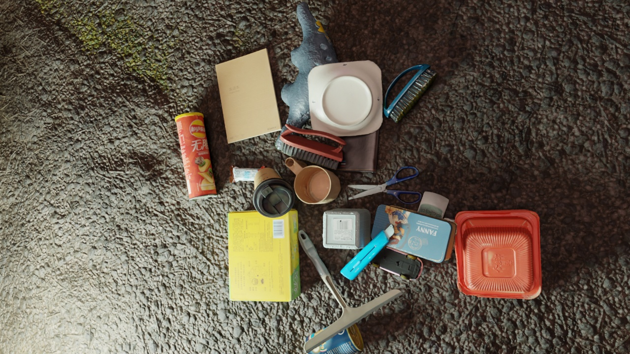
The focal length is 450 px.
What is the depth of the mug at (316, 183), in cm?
102.3
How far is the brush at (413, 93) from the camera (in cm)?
99.8
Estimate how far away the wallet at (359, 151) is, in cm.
104.2
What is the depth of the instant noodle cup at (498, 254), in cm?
90.5
